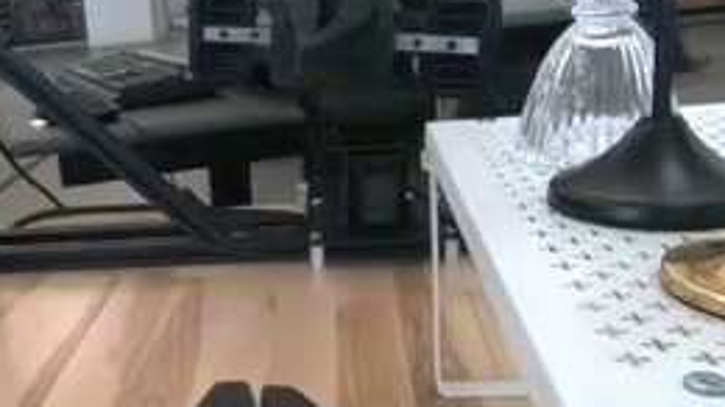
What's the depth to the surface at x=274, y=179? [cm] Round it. 120 cm.
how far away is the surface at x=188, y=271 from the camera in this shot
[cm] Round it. 77 cm.
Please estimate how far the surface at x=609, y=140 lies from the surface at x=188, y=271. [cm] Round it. 46 cm.
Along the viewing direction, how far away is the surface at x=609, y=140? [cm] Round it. 39 cm.
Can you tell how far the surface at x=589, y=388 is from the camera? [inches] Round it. 8 in.
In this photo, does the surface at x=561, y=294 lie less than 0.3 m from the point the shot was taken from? Yes.
